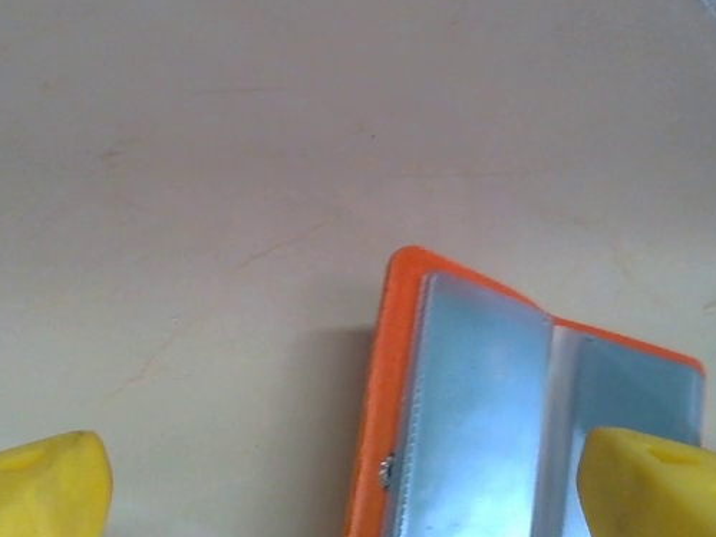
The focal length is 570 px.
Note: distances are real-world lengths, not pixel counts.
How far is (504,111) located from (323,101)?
64 mm

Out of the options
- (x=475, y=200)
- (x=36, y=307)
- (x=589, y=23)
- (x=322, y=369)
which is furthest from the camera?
(x=589, y=23)

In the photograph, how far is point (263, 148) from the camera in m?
0.157

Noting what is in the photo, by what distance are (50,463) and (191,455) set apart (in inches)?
2.67

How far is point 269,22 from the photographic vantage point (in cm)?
16.2

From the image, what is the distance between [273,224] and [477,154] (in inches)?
2.85

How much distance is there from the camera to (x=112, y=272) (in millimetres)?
139

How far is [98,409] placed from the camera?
5.31 inches

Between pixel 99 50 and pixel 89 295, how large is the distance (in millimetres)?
64

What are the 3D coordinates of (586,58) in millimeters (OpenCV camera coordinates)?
(83, -77, 206)

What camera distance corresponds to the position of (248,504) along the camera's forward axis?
0.146 metres

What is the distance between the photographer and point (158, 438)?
0.457 feet

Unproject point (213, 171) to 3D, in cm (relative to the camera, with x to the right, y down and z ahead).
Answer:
(-4.0, -2.6, 15.1)

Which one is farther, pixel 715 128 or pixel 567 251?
pixel 715 128

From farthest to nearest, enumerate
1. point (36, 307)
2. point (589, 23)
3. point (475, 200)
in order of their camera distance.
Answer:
point (589, 23) → point (475, 200) → point (36, 307)

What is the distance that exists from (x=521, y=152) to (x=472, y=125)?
2.0 centimetres

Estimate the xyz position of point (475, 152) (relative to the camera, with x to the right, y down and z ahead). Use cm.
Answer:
(3.8, -3.7, 18.3)

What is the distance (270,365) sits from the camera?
151mm

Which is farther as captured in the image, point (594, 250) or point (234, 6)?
point (594, 250)

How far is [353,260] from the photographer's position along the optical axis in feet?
0.537

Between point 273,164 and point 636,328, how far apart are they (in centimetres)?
13.7

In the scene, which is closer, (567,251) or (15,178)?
(15,178)

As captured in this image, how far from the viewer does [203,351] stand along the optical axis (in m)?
0.146
